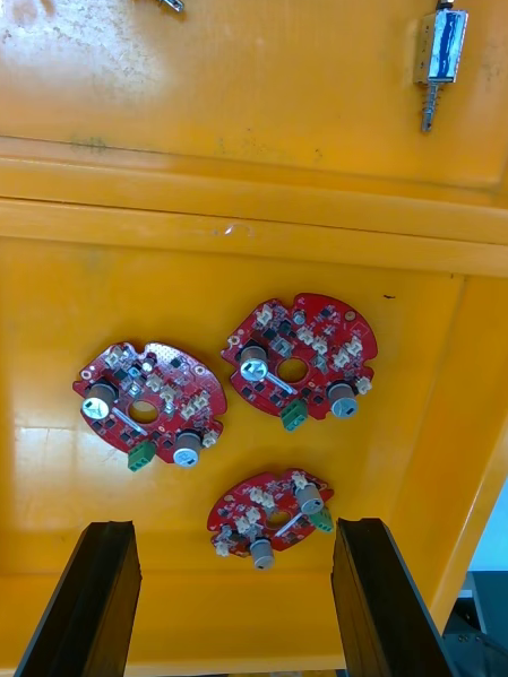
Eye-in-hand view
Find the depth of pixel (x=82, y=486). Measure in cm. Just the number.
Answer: 30.9
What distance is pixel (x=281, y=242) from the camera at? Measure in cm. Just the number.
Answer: 18.8
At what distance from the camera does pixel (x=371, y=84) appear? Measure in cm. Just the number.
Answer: 22.5
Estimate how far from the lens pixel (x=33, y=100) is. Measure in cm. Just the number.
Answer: 20.9
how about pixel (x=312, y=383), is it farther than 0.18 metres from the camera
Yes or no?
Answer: yes
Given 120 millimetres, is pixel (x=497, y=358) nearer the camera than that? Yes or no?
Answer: no
